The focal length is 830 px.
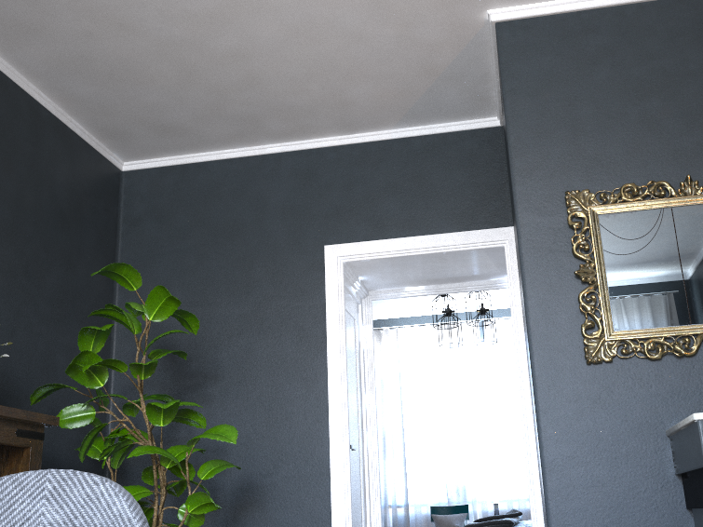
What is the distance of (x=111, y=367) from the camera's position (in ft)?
12.5

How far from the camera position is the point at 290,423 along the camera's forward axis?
188 inches

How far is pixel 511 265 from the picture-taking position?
15.5 ft

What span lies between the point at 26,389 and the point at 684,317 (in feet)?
10.4

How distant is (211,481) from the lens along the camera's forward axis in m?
4.78

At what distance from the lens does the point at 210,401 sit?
194 inches

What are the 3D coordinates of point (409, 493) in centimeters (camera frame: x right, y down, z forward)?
(63, 248, 895)

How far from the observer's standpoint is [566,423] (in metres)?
3.37

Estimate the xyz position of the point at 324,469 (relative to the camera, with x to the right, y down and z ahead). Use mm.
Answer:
(-150, 1157, 4661)

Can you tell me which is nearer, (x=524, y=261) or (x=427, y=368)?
(x=524, y=261)

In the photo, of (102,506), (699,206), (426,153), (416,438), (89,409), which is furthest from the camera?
(416,438)

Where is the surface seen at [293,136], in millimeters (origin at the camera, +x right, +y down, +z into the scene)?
(-362, -800, 5196)

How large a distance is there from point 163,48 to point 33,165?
975 millimetres

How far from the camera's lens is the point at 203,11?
3904 mm

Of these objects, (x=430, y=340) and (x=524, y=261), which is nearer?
(x=524, y=261)

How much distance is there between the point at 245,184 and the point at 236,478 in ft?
5.92

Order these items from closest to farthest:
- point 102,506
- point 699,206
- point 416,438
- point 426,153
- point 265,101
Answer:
point 102,506 < point 699,206 < point 265,101 < point 426,153 < point 416,438

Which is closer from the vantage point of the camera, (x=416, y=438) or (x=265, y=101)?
(x=265, y=101)

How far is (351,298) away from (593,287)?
233 cm

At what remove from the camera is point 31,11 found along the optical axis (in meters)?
3.87

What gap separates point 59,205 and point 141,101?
2.44 feet

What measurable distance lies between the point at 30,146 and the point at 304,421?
6.97ft

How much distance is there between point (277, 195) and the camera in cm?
521
